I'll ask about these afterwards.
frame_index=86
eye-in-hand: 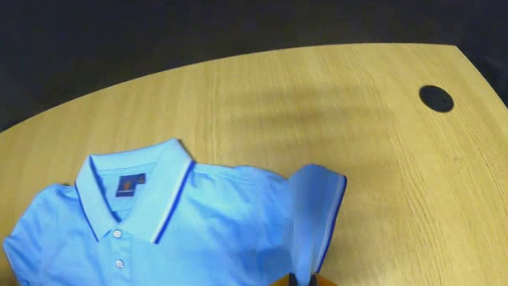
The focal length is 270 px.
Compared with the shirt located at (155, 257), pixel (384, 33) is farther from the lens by 0.122 m.
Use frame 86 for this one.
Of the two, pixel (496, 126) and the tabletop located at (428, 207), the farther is pixel (496, 126).
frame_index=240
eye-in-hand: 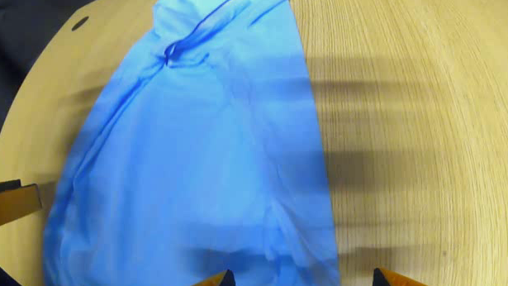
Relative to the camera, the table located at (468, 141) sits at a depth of 0.162 m.
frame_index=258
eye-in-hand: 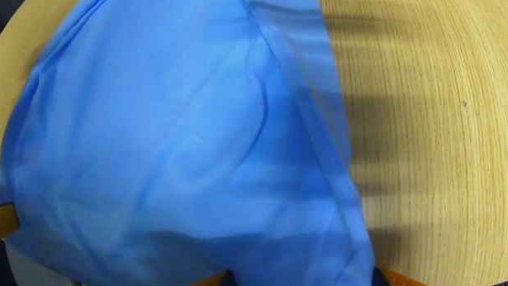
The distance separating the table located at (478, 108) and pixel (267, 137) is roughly 0.132 m.
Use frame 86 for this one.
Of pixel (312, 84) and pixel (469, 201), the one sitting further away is pixel (312, 84).
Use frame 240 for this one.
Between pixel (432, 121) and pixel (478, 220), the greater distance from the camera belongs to pixel (432, 121).
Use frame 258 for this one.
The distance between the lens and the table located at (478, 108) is 0.119 m.
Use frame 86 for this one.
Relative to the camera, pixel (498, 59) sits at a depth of 0.334 m.
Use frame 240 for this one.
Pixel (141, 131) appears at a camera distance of 0.245 m.
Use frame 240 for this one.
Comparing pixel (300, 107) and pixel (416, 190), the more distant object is pixel (300, 107).
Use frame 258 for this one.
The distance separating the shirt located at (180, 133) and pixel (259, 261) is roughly 0.094 m.
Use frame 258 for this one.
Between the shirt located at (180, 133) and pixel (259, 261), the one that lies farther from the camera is the shirt located at (180, 133).
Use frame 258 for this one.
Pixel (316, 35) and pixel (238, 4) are 0.065 m apart.
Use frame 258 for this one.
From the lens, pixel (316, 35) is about 0.150 m away.
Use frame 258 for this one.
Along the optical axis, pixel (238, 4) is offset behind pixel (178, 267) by 0.028 m.
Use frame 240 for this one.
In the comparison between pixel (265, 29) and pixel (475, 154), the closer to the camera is pixel (475, 154).
